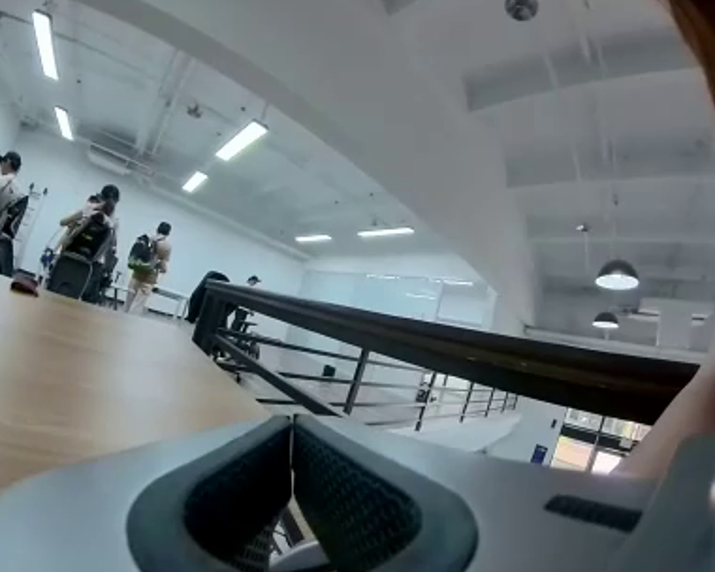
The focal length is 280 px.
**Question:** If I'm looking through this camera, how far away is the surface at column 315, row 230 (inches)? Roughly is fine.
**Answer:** 242

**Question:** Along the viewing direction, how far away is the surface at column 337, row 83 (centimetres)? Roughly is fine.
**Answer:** 171

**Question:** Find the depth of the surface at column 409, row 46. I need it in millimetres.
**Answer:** 2209

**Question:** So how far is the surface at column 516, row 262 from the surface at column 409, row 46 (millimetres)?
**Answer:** 4141

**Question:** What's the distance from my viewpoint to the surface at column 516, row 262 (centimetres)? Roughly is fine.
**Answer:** 511

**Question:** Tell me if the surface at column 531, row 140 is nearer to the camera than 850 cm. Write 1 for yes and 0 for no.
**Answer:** 1

